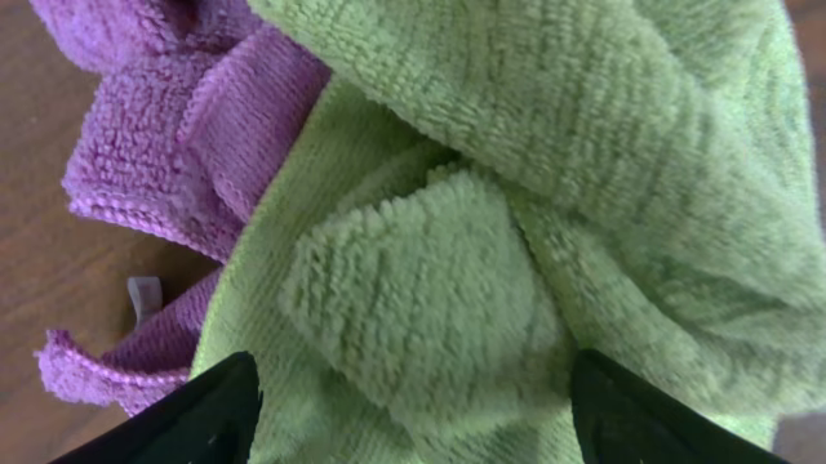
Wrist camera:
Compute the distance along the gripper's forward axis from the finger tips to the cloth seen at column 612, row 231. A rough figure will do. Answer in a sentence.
The forward offset of the cloth seen at column 612, row 231 from the gripper's fingertips along the approach axis is 6mm.

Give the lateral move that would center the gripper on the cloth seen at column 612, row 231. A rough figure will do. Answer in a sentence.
The sideways correction needed to align the end effector with the cloth seen at column 612, row 231 is 41mm to the right.

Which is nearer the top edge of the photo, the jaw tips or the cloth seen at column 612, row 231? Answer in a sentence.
The cloth seen at column 612, row 231 is nearer the top of the photo than the jaw tips.

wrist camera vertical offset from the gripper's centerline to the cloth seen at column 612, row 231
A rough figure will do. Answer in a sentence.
Looking through the wrist camera, the vertical separation between the gripper's forward line and the cloth seen at column 612, row 231 is 36mm up.

